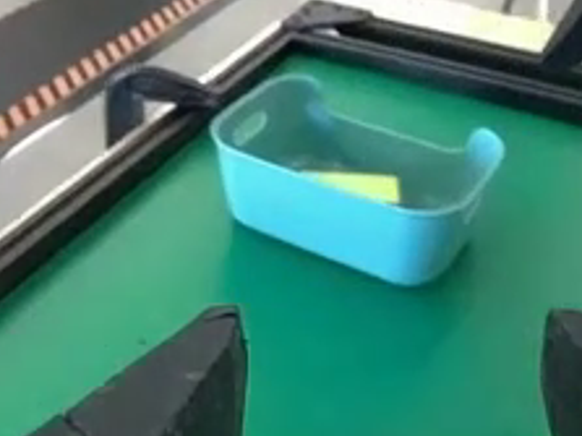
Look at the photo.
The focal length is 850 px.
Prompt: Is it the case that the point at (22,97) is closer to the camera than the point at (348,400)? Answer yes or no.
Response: No

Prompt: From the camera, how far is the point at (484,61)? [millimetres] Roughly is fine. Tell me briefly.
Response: 676 millimeters, roughly.

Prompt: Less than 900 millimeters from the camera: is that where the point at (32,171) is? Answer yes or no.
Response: No

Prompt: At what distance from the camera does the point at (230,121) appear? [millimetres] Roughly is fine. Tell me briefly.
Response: 507 millimeters.

